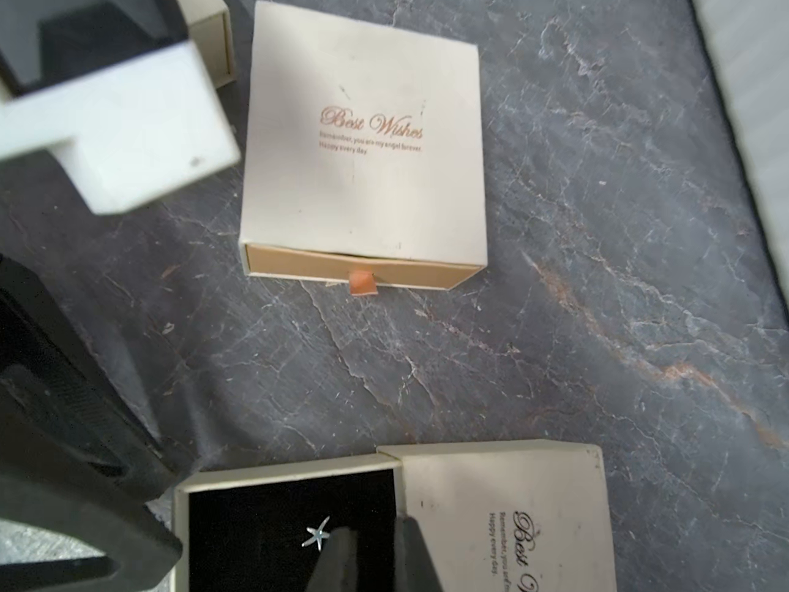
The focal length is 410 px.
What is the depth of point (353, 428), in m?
0.171
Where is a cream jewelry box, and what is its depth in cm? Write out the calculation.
Location: (362, 187)
Endpoints: (361, 270), (378, 25)
Span in the image = √((378 − 361)² + (270 − 25)²) = 246 px
Actual span ≈ 9.5 cm
Depth = focal length × actual span ÷ span in the image = 410 × 9.5 ÷ 246 = 15.8 cm
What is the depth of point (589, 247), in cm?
21.4
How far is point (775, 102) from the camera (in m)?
0.221
